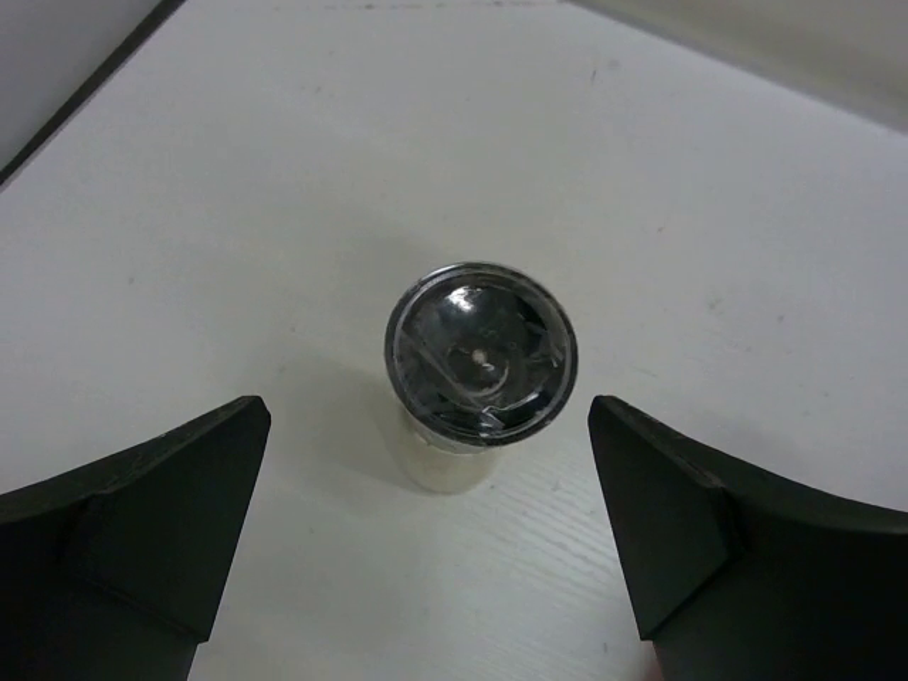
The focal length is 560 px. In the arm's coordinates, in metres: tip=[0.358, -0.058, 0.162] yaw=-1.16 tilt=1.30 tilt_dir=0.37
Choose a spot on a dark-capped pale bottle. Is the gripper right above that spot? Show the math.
Dark-capped pale bottle: pixel (481, 359)
Spot straight below the gripper: (419, 429)
Offset right in the picture ≈ 0.019 m
Offset up in the picture ≈ 0.021 m
Picture right, in the arm's axes = (cos(yaw), sin(yaw)) = (cos(-1.16), sin(-1.16)) = (0.399, -0.917)
Picture up, in the arm's axes = (-sin(yaw), cos(yaw)) = (0.917, 0.399)
Move = offset right * picture right + offset up * picture up = 0.019 * (0.399, -0.917) + 0.021 * (0.917, 0.399) = (0.027, -0.009) m
Goal = tip + move = (0.358, -0.058) + (0.027, -0.009) = (0.385, -0.067) m
Length of the move = sqrt(0.027^2 + (-0.009)^2) = 0.028 m
Lined up (within 0.02 m)? 0.028 >= 0.02, so no
